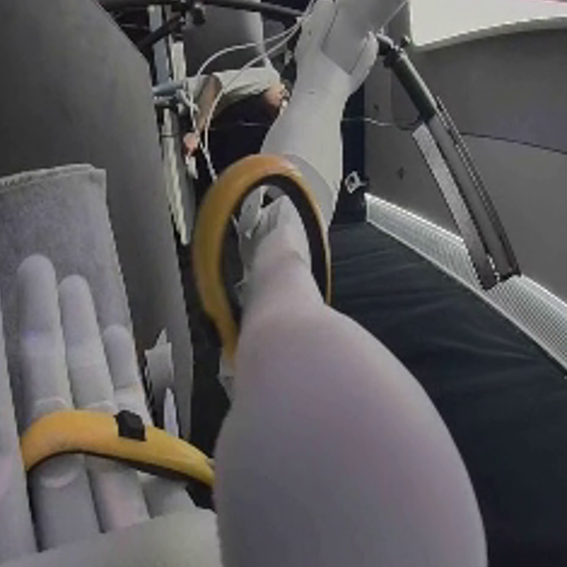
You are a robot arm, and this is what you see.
Give me the range from the camera to the spot at pixel (x=61, y=230).
A) 27.2 inches
B) 11.3 inches
C) 7.3 inches
D) 17.5 inches
Answer:
C
Depth reading at the spot at pixel (x=355, y=290)?
A) 73.5 inches
B) 26.5 inches
C) 44.1 inches
D) 15.9 inches
Answer:
A
How far is the spot at pixel (x=182, y=338) from where the picture was taken?
A) 16.9 inches
B) 24.9 inches
Answer:
B
Give me the range from the camera to the spot at pixel (x=471, y=206).
A) 28.3 inches
B) 55.3 inches
Answer:
A
Give me the range from the camera to the spot at pixel (x=8, y=129).
A) 5.3 inches
B) 2.8 inches
Answer:
A
How far is the spot at pixel (x=396, y=341) from me, looking through this camera?
A) 58.6 inches
B) 99.4 inches
C) 168.6 inches
D) 34.5 inches
Answer:
A
